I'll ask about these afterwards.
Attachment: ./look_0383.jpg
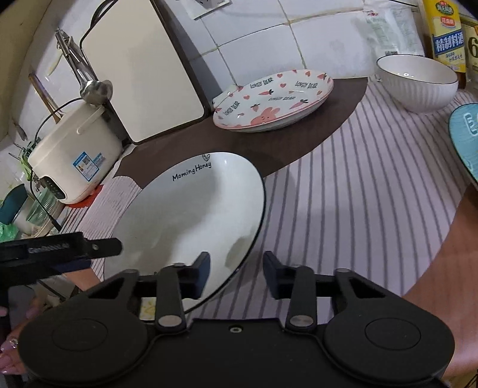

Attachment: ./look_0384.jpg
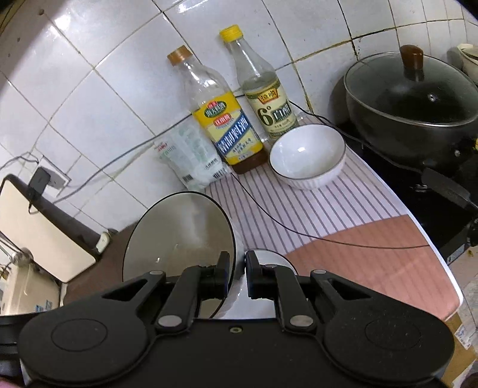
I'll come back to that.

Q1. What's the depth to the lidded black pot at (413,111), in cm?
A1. 28.7

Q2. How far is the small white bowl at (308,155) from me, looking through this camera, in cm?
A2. 34.8

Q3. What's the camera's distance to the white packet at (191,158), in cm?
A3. 41.1

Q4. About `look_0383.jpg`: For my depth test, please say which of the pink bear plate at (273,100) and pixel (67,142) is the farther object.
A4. pixel (67,142)

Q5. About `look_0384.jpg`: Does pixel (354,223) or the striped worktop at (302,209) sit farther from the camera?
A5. striped worktop at (302,209)

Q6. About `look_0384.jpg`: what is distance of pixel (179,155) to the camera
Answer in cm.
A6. 40.6

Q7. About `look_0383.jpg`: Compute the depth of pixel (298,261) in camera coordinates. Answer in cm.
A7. 15.7

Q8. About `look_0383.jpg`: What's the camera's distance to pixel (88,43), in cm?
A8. 35.1

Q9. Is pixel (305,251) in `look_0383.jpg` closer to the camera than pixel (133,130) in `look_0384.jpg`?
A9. Yes

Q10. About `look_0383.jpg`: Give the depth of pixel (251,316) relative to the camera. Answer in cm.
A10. 14.3

